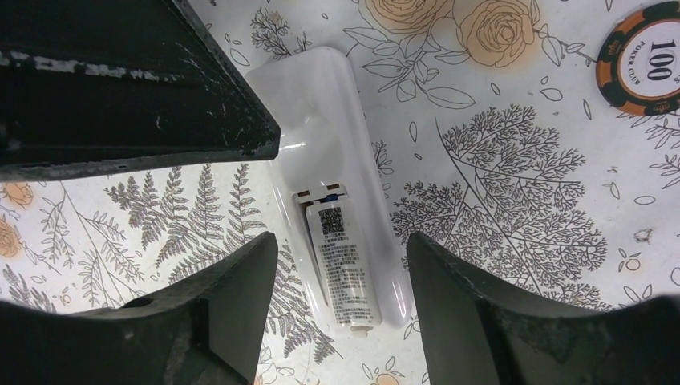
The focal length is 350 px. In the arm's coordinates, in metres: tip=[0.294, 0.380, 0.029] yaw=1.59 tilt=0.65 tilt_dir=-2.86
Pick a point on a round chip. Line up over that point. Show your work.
Round chip: at (638, 68)
Going straight down, the gripper lands at: (341, 238)
Offset right in the image ≈ 0.111 m
Offset up in the image ≈ 0.068 m
Image right, in the arm's axes = (cos(yaw), sin(yaw)) = (cos(1.59), sin(1.59)) = (-0.019, 1.000)
Image up, in the arm's axes = (-sin(yaw), cos(yaw)) = (-1.000, -0.019)
Move = offset right × image right + offset up × image up = 0.111 × (-0.019, 1.000) + 0.068 × (-1.000, -0.019) = (-0.070, 0.110) m
Target = tip + move = (0.294, 0.380) + (-0.070, 0.110) = (0.224, 0.490) m
Distance to move = √((-0.070)² + 0.110²) = 0.130 m
Lined up before moving (within 0.02 m)? 0.130 ≥ 0.02, so no
